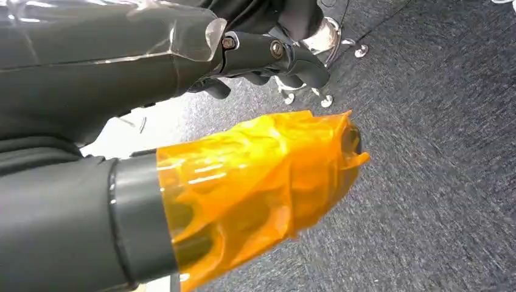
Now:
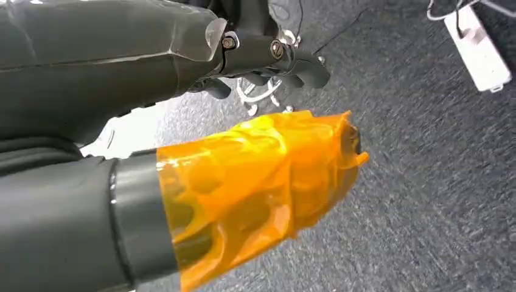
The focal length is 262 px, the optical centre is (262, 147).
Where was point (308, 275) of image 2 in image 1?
[348, 264]
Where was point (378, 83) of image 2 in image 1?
[429, 72]
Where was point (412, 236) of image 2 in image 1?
[464, 232]
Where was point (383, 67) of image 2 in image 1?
[435, 56]
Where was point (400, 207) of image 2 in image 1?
[451, 202]
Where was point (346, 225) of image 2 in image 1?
[390, 217]
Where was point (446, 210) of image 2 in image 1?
[505, 206]
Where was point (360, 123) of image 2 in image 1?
[406, 114]
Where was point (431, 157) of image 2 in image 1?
[490, 150]
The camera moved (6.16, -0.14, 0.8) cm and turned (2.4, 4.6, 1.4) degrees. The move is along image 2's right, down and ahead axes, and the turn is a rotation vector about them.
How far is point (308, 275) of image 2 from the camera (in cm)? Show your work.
Same point in image 1: (348, 264)
Lens distortion: small
With the camera's turn undone = (348, 264) rotated by (-2.4, -4.6, -1.4) degrees = (330, 273)
Shift in x = 330 - 308 = 22 px
Pixels from centre = 330 - 262 = 68 px
Depth = (focal length * move right - pixels from centre * move ahead) / shift = (262 * 6.16 - 68 * 0.8) / 22 = (1613.92 - 54.4) / 22 = 1559.52 / 22 = 70.9 cm
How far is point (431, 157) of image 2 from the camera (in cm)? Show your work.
Same point in image 1: (490, 150)
Lens distortion: small
With the camera's turn undone = (490, 150) rotated by (-2.4, -4.6, -1.4) degrees = (456, 155)
Shift in x = 456 - 431 = 25 px
Pixels from centre = 456 - 262 = 194 px
Depth = (focal length * move right - pixels from centre * move ahead) / shift = (262 * 6.16 - 194 * 0.8) / 25 = (1613.92 - 155.2) / 25 = 1458.72 / 25 = 58.3 cm
